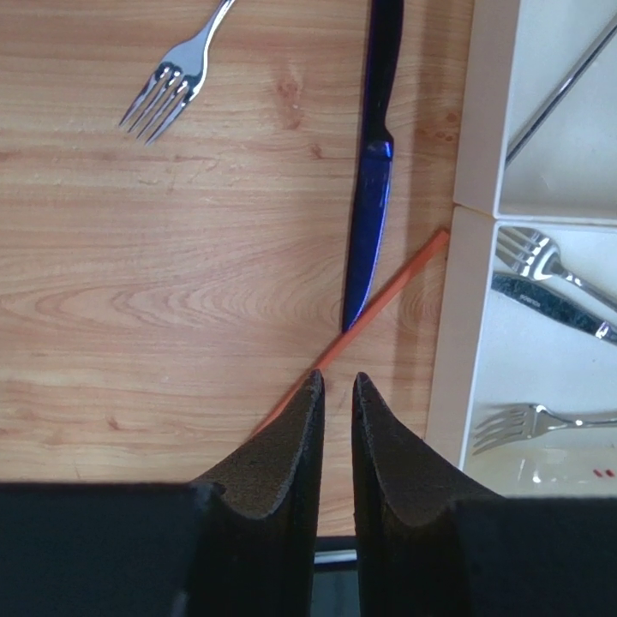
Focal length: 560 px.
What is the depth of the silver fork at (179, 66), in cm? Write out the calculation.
True size ≈ 2.3 cm
Opposite edges: (164, 56), (203, 82)
Size in pixels = √((203 − 164)² + (82 − 56)²) = 47 px
Depth = focal length × true size ÷ size in pixels = 560 × 2.3 ÷ 47 = 27.4 cm
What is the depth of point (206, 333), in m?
0.338
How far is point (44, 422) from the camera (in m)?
0.343
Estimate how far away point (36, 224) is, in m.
0.308
